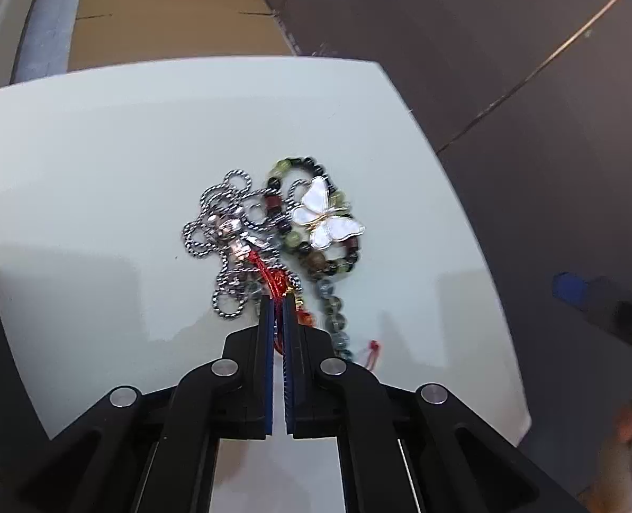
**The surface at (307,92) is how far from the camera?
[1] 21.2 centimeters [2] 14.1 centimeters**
1

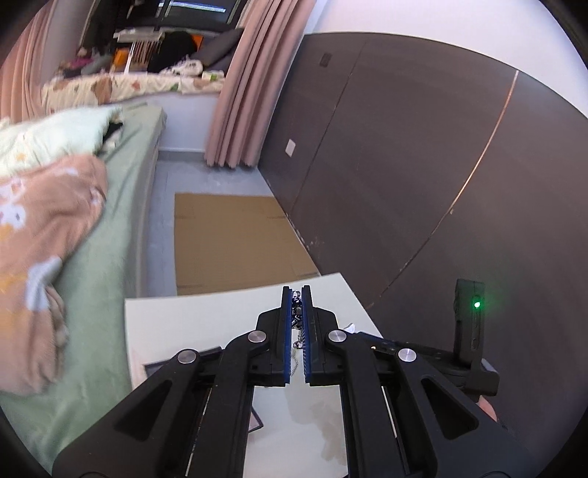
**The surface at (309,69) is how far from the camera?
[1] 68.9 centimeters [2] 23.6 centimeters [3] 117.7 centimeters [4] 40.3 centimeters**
3

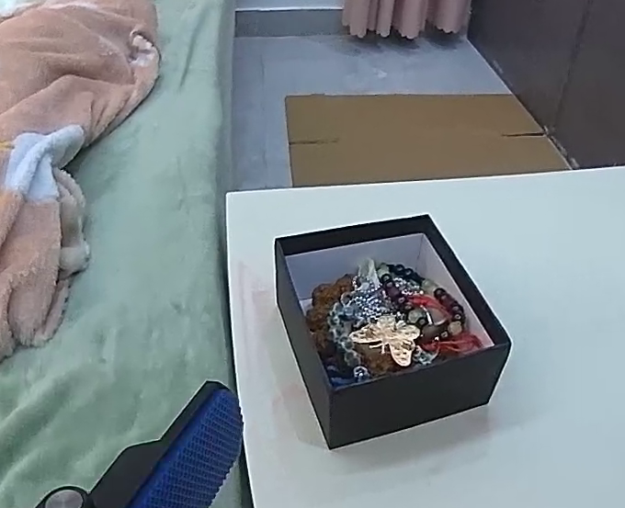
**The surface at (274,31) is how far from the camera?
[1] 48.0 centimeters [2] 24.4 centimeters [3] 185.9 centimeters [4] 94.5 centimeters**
3

